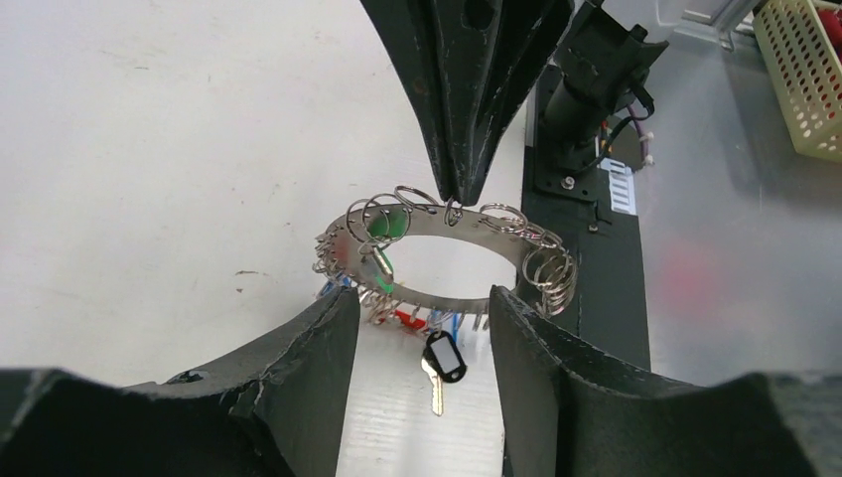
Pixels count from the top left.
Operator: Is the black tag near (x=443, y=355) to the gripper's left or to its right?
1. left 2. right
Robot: 2
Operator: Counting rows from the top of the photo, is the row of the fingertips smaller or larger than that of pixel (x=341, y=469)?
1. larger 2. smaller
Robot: 2
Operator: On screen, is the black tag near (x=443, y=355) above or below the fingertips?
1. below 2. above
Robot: 1
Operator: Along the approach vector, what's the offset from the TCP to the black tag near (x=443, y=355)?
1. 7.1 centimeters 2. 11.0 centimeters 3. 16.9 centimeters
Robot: 1
